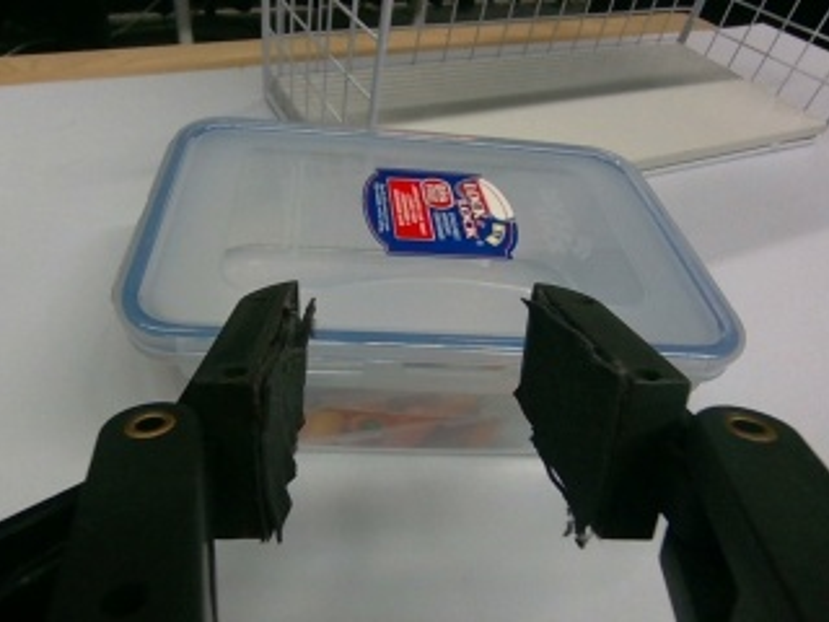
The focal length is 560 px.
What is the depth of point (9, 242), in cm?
27.0
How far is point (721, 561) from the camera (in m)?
0.064
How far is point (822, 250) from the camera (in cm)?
33.6
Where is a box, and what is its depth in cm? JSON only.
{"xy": [423, 260], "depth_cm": 18.4}
